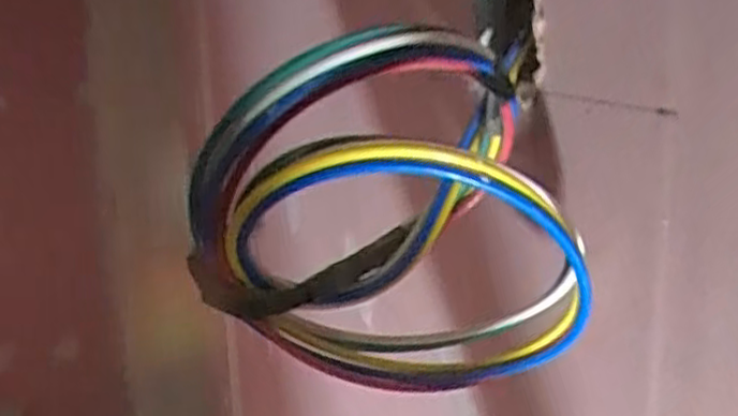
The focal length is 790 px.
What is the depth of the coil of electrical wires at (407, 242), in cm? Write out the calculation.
Edge pixels: (186, 259), (584, 259)
Actual span ≈ 12.8 cm
Span in pixels = 584 - 186 = 398 px
Depth = focal length · actual span / span in pixels = 790 · 12.8 / 398 = 25.4 cm
